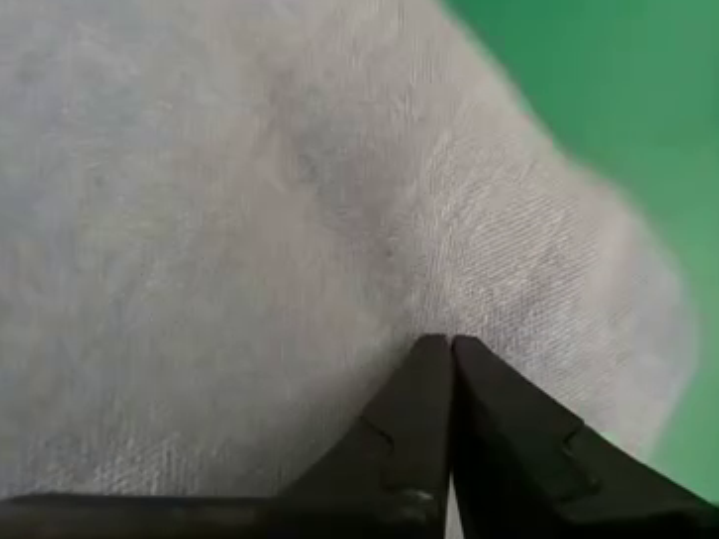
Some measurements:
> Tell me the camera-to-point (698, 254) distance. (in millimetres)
167 millimeters.
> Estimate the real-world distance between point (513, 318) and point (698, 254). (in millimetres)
75 millimeters.
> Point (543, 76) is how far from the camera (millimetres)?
150 millimeters.
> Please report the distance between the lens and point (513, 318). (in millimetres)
123 millimeters.
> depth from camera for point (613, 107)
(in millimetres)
160 millimeters.
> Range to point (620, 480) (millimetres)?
60 millimeters.
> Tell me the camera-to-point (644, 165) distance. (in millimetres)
163 millimeters.
